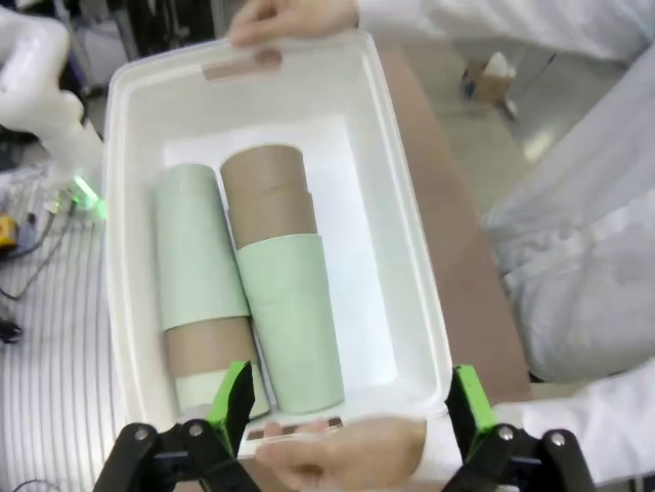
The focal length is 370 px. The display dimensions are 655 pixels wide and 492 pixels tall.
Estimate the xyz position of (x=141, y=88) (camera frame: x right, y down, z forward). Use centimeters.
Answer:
(-17.7, -16.1, 29.2)

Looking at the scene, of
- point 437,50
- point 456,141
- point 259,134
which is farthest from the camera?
point 437,50

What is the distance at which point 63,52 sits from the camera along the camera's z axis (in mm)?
475

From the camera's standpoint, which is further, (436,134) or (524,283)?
(436,134)

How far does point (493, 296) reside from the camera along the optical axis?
1.810ft

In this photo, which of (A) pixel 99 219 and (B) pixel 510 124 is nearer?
(A) pixel 99 219

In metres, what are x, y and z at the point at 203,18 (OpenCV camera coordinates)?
(-0.808, -1.551, 1.935)

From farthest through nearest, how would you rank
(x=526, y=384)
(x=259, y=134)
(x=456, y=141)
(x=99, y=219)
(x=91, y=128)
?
(x=456, y=141) → (x=99, y=219) → (x=91, y=128) → (x=526, y=384) → (x=259, y=134)

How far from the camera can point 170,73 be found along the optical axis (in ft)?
0.96

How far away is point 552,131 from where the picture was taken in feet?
6.73

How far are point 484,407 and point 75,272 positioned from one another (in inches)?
32.14

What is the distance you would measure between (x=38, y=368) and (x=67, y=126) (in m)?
0.49

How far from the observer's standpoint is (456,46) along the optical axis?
2372 millimetres

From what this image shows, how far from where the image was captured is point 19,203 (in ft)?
2.33

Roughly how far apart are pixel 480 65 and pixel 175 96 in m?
2.29

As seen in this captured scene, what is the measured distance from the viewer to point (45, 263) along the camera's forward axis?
0.66 metres

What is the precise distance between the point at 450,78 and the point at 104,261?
231.2cm

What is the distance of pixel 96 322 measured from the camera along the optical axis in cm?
62.2

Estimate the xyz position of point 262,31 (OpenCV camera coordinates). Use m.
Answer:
(-0.055, -0.193, 0.268)

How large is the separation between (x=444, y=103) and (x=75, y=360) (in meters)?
2.21

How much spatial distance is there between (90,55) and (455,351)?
251.0 centimetres

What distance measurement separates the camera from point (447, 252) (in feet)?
1.90

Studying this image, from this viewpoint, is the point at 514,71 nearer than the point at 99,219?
No
